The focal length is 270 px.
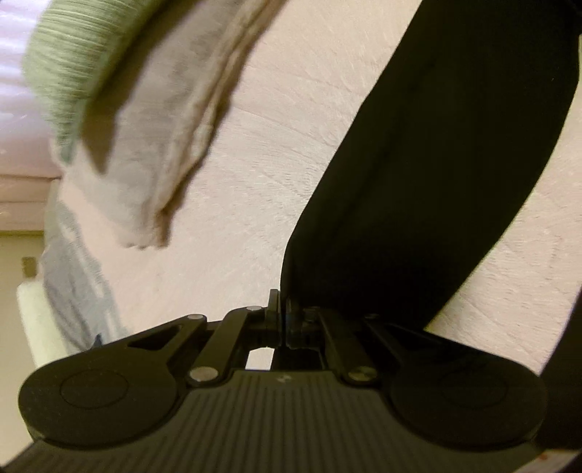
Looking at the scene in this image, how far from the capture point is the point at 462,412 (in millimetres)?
43

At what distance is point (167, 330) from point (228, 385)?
0.139 ft

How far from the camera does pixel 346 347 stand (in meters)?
0.078

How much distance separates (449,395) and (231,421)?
51 mm

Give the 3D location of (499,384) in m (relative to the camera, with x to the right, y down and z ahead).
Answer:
(0.055, 0.037, 0.048)

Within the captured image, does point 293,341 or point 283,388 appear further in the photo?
point 293,341

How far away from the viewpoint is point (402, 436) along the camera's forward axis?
0.041 m

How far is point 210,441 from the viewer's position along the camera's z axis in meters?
0.041

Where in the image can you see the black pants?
(436,163)

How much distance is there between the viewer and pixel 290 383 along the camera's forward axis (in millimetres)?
61

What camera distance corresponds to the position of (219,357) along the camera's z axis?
0.071 meters

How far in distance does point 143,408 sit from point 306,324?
0.244 feet

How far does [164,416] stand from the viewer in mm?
45

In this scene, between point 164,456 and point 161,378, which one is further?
point 161,378

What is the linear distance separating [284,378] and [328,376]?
0.037ft

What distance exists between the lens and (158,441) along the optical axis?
0.038 meters

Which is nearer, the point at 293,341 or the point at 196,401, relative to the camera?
the point at 196,401

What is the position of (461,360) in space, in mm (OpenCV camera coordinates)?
(49, 34, 62)
